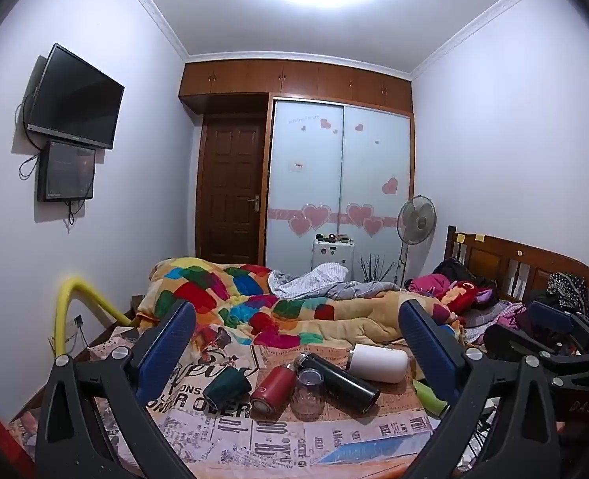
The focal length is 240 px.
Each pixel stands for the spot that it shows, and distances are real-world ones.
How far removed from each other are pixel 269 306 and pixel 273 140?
5.748 feet

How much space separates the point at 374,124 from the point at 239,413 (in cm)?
257.1

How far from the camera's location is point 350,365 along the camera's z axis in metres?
0.489

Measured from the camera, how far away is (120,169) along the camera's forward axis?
4.471 feet

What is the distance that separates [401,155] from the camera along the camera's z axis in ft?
7.490

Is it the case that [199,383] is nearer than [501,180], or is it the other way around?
[199,383]

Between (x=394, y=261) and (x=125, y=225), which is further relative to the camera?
(x=394, y=261)

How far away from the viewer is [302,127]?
2.230 metres

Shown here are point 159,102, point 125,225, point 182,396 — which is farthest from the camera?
point 159,102

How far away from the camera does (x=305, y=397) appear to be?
398mm

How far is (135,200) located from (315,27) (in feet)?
6.918

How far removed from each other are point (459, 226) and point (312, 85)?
190.9 cm

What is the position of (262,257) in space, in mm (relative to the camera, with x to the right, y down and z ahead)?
(-319, 181, 2388)

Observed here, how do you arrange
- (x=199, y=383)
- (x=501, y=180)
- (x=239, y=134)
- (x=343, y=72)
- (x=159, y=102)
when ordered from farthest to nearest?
1. (x=239, y=134)
2. (x=343, y=72)
3. (x=159, y=102)
4. (x=501, y=180)
5. (x=199, y=383)

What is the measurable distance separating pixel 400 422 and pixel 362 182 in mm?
2230

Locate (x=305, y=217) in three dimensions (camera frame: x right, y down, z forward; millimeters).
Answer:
(104, -218, 2371)

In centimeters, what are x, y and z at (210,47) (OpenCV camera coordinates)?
(-87.2, -195.7, 179.7)

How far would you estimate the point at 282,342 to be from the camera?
2.622 ft

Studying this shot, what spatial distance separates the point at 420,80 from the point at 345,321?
99.97 inches

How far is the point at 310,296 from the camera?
43.08 inches

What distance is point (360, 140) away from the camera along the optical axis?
225.3cm

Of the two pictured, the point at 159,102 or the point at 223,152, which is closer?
the point at 159,102

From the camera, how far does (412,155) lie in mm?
2270
